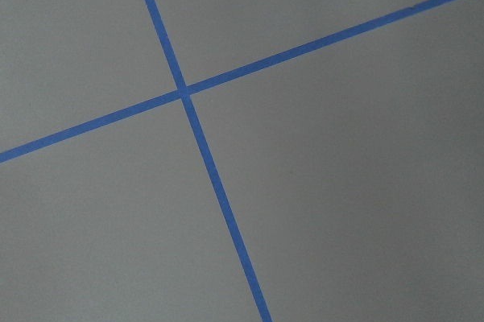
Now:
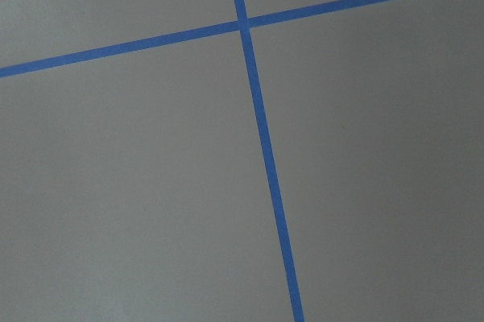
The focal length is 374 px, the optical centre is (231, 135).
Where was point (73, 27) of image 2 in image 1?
[21, 119]
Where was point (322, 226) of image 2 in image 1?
[288, 269]
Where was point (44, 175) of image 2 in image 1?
[13, 266]
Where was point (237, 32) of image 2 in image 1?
[179, 100]
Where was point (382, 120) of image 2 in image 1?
[325, 160]
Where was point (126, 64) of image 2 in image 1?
[77, 147]
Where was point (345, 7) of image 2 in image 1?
[274, 63]
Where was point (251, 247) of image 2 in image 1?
[225, 301]
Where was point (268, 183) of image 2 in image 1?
[231, 237]
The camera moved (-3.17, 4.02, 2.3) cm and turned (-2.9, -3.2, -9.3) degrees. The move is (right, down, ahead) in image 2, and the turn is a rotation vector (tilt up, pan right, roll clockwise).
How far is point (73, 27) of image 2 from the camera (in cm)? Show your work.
In image 1: (21, 119)
Lens distortion: small
Corrected for the turn = (21, 119) rotated by (2.9, 3.2, 9.3) degrees = (53, 69)
Parallax in y = 69 - 27 = 42 px
Pixels from centre = 69 - 135 = -66 px
Depth = (focal length * move down - pixels from centre * move ahead) / parallax = (374 * 4.02 - (-66) * 2.3) / 42 = (1503.48 - (-151.8)) / 42 = 1655.28 / 42 = 39.4 cm
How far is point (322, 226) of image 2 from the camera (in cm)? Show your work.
In image 1: (288, 269)
Lens distortion: small
Corrected for the turn = (288, 269) rotated by (2.9, 3.2, 9.3) degrees = (288, 258)
Parallax in x = 288 - 322 = -34 px
Pixels from centre = 288 - 231 = 57 px
Depth = (focal length * move right - pixels from centre * move ahead) / parallax = (374 * (-3.17) - 57 * 2.3) / (-34) = (-1185.58 - 131.1) / (-34) = -1316.68 / (-34) = 38.7 cm
